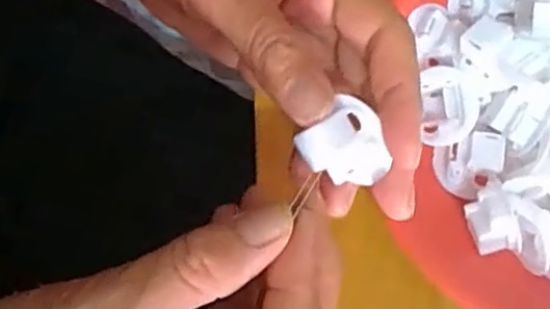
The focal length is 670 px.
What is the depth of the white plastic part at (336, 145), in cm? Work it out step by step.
Endpoints: (321, 120), (378, 181)
Actual size ≈ 2.8 cm
Apparent size = sqrt((378 - 321)^2 + (181 - 120)^2) = 83 px
Distance from the camera = focal length * actual size / apparent size = 670 * 2.8 / 83 = 22.6 cm
